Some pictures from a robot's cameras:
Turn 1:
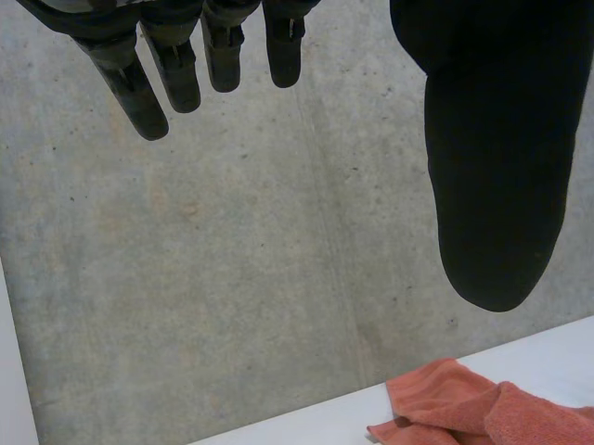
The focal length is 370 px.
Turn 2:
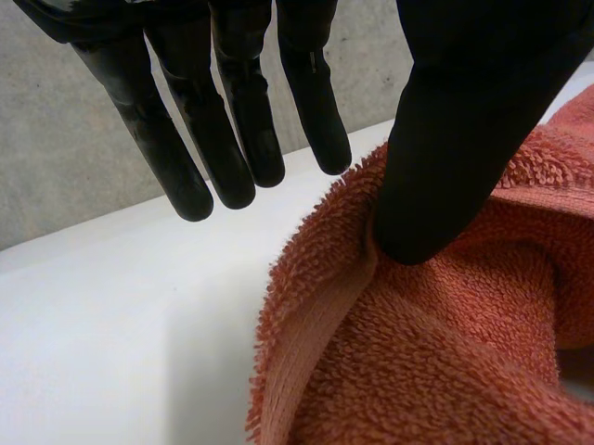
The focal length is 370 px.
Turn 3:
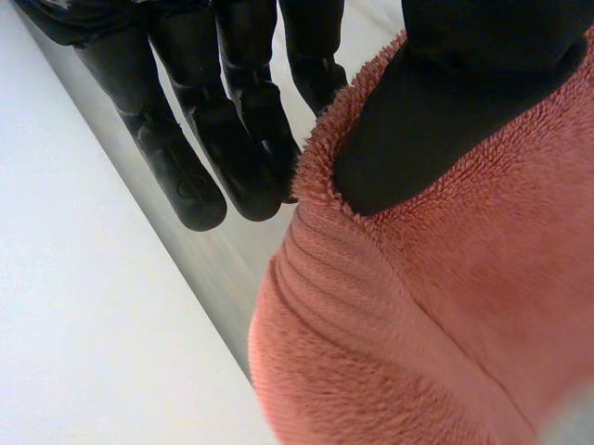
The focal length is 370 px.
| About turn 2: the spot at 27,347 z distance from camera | 29 centimeters |
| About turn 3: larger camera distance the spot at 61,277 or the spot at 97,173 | the spot at 97,173 |
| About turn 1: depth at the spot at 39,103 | 63 centimeters |
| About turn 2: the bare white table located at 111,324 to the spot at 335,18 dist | 61 centimeters |
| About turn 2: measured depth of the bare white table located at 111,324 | 29 centimeters |
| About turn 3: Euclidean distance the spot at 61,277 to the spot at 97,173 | 22 centimeters |
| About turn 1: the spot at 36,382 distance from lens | 61 centimeters |
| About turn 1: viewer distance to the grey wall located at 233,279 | 68 centimeters |
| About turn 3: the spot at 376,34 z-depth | 63 centimeters |
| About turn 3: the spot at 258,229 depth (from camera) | 64 centimeters |
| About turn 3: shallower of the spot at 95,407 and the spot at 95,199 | the spot at 95,407 |
